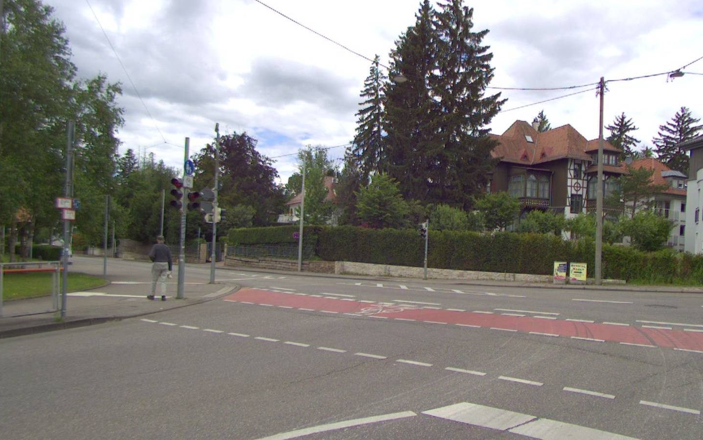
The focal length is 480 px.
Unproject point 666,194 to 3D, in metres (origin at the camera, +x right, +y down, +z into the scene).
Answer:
(38.02, -3.03, 55.86)

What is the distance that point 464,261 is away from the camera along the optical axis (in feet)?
92.2

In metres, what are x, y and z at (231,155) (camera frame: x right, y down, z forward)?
(-19.69, -10.10, 81.02)

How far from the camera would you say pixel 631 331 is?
8.05 meters

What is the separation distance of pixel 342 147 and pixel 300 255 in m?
29.9

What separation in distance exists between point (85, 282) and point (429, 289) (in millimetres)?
10834

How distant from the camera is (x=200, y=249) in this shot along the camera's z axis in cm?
5018

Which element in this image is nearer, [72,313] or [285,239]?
[72,313]

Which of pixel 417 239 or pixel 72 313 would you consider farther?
pixel 417 239

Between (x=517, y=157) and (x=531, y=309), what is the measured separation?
4696 cm

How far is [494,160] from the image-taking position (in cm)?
5373

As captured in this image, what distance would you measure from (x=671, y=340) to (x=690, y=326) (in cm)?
178

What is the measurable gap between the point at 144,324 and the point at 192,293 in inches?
176

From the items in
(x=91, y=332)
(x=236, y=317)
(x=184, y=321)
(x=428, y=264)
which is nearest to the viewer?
(x=91, y=332)

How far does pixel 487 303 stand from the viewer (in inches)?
461

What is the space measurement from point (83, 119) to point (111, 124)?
3.84ft

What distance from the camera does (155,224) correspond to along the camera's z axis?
60868 mm

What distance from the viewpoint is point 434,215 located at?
36089mm

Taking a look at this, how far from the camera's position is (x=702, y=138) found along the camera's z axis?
118 feet

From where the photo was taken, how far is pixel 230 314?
33.3ft

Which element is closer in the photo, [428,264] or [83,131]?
[83,131]

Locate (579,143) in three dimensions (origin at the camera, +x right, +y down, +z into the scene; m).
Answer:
(25.32, -8.08, 52.20)

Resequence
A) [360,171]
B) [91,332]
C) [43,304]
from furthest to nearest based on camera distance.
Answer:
1. [360,171]
2. [43,304]
3. [91,332]
